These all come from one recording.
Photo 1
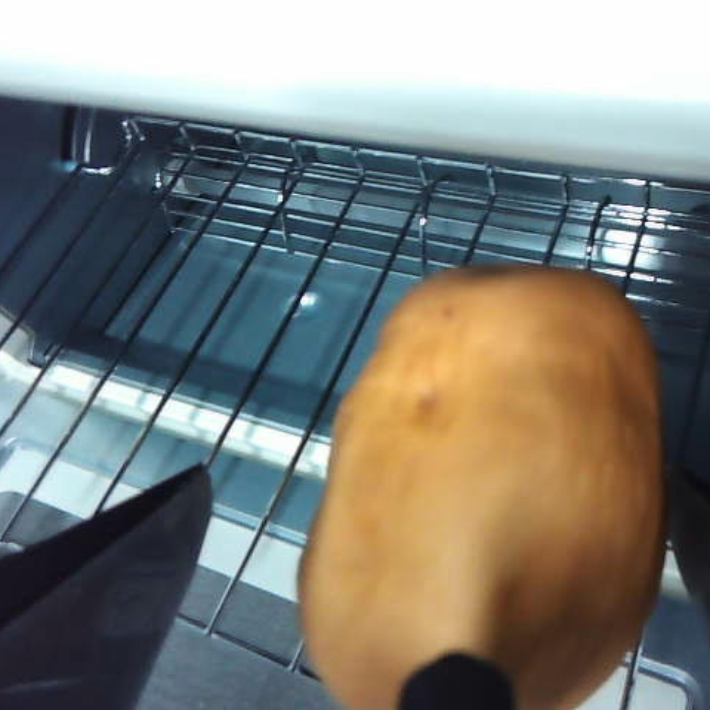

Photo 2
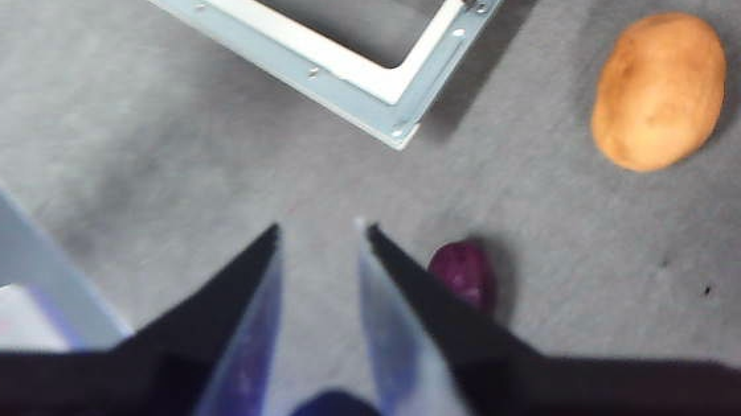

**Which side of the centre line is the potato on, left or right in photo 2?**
right

